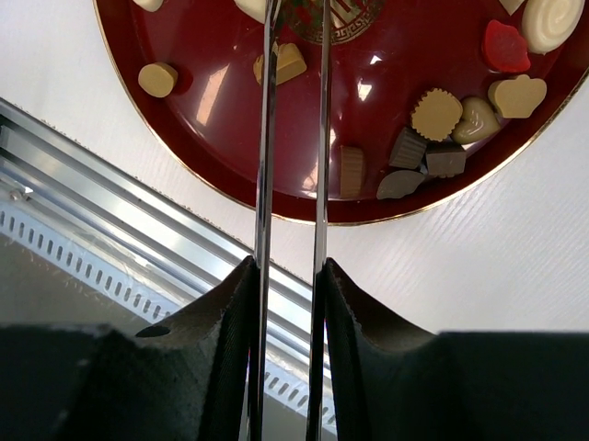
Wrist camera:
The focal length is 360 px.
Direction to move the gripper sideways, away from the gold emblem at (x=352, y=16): left.
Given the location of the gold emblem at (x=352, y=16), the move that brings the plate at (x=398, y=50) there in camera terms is 28 mm to the left, 21 mm up and 1 mm back.
